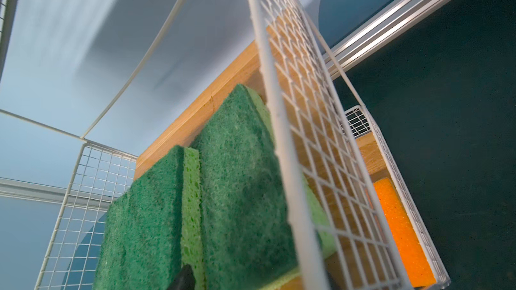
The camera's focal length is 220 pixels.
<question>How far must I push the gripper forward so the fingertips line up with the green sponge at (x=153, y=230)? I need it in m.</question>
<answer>0.043</answer>
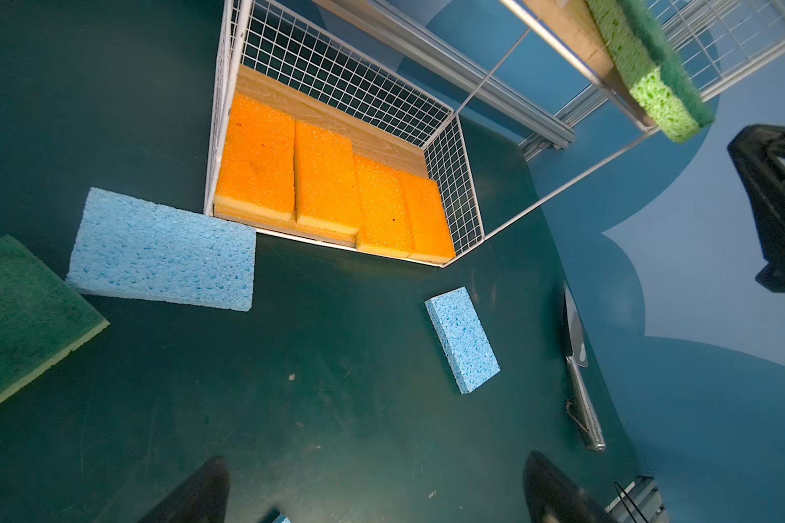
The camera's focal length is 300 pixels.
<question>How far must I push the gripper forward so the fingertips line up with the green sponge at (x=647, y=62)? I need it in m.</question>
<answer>0.146</answer>
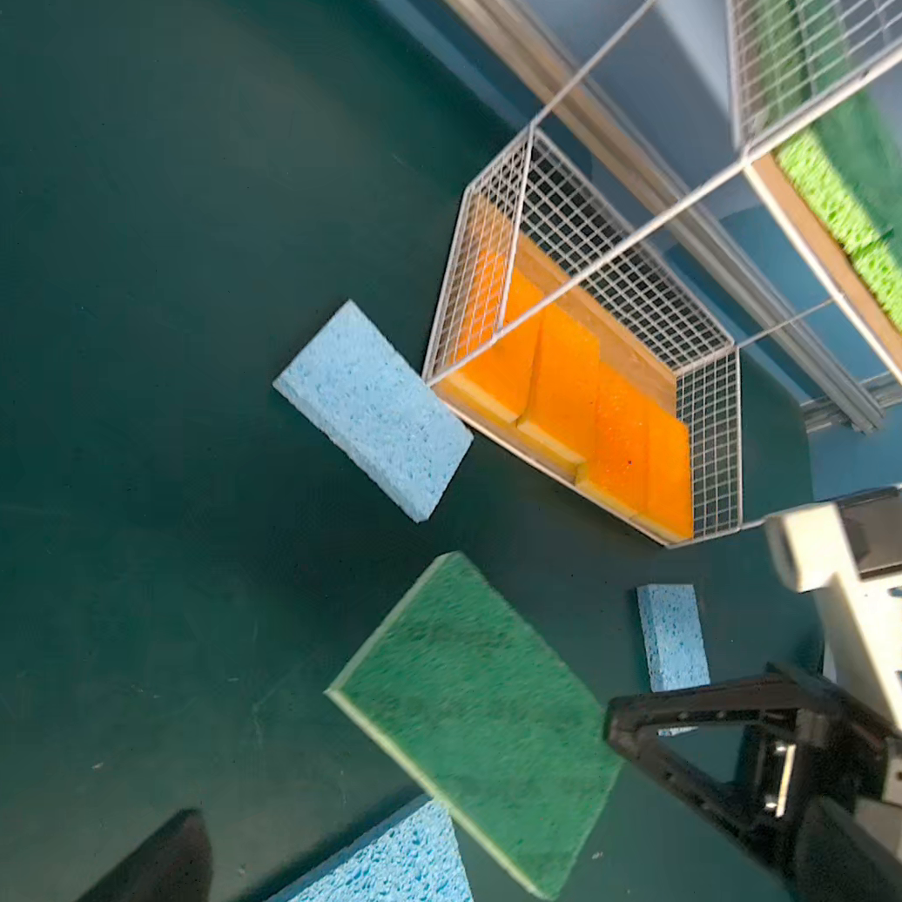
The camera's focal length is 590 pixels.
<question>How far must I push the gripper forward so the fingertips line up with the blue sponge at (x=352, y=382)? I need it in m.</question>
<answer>0.269</answer>
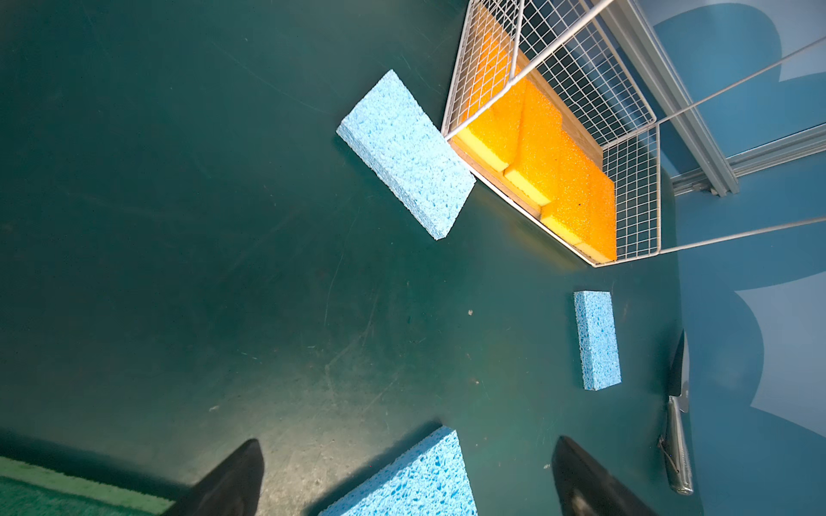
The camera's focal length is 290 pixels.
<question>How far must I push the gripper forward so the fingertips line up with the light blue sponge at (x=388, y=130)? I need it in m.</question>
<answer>0.190</answer>
